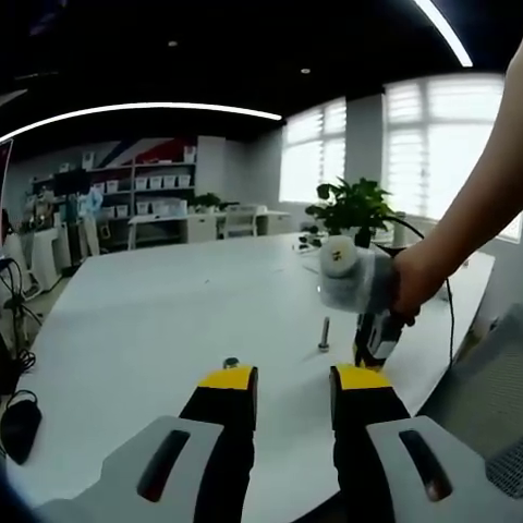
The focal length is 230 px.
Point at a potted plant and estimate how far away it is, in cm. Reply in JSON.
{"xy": [353, 206], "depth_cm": 98.3}
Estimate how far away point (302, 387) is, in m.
0.28
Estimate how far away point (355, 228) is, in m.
1.00
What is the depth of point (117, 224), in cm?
392.3
